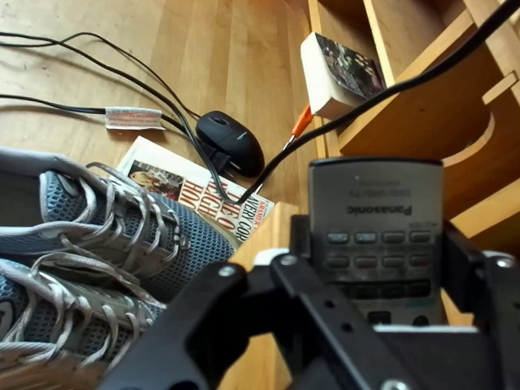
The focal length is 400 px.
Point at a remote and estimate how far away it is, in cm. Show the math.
Pixel: (376, 201)
Endpoints: (310, 241), (439, 240)
Apparent span = √((439 − 310)² + (241 − 240)²) = 129 px
True span ≈ 4.7 cm
Distance from the camera = focal length × true span / apparent span = 400 × 4.7 / 129 = 14.6 cm
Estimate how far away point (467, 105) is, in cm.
34.6
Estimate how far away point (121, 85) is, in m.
0.495
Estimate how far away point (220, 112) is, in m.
0.539
